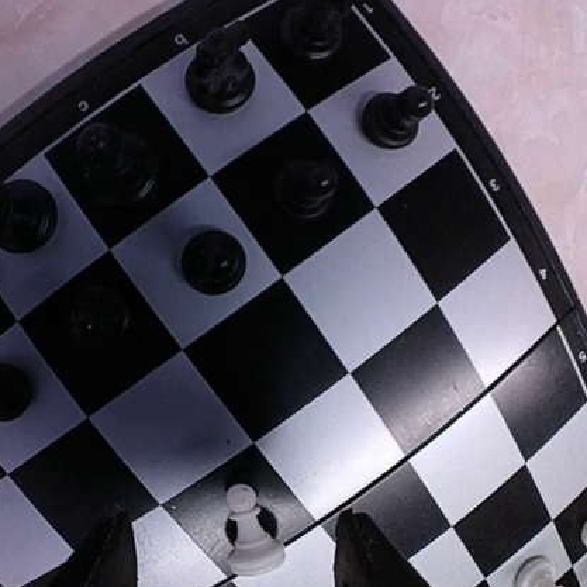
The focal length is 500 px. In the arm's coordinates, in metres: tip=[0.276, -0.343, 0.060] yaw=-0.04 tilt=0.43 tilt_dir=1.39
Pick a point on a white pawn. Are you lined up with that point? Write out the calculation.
White pawn: at (256, 555)
Where the gripper would land: (225, 476)
Offset right in the picture: about 0.007 m
Offset up in the picture: about -0.020 m
Picture right, in the arm's axes = (cos(yaw), sin(yaw)) = (cos(-0.04), sin(-0.04)) = (0.999, -0.040)
Picture up, in the arm's axes = (-sin(yaw), cos(yaw)) = (0.040, 0.999)
Move = offset right * picture right + offset up * picture up = 0.007 * (0.999, -0.040) + (-0.020) * (0.040, 0.999) = (0.006, -0.020) m
Goal = tip + move = (0.276, -0.343) + (0.006, -0.020) = (0.282, -0.363) m
Distance to move = sqrt(0.006^2 + (-0.020)^2) = 0.021 m
Lined up (within 0.02 m)? 0.021 >= 0.02, so no
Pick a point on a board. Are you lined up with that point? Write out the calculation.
Board: at (400, 362)
Where the gripper would land: (225, 476)
Offset right in the picture: about 0.048 m
Offset up in the picture: about 0.029 m
Picture right, in the arm's axes = (cos(yaw), sin(yaw)) = (cos(-0.04), sin(-0.04)) = (0.999, -0.040)
Picture up, in the arm's axes = (-sin(yaw), cos(yaw)) = (0.040, 0.999)
Move = offset right * picture right + offset up * picture up = 0.048 * (0.999, -0.040) + 0.029 * (0.040, 0.999) = (0.049, 0.027) m
Goal = tip + move = (0.276, -0.343) + (0.049, 0.027) = (0.325, -0.316) m
Distance to move = sqrt(0.049^2 + 0.027^2) = 0.056 m
Lined up (within 0.02 m)? 0.056 >= 0.02, so no
